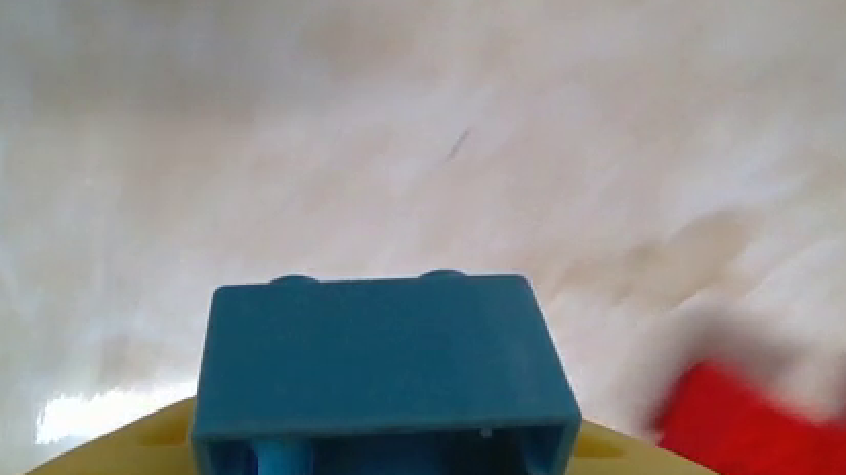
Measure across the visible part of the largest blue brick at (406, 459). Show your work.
True size: about 3.1 cm
Edges: (197, 459), (566, 459)
Apparent size = 566 - 197 = 369 px
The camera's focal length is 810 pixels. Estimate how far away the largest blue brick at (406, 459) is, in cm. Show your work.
Depth = focal length * true size / apparent size = 810 * 3.1 / 369 = 6.8 cm
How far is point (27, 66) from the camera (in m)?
0.152
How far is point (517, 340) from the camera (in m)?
0.072
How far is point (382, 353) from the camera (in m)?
0.071
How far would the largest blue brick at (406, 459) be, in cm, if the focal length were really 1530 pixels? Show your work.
Depth = focal length * true size / apparent size = 1530 * 3.1 / 369 = 12.9 cm
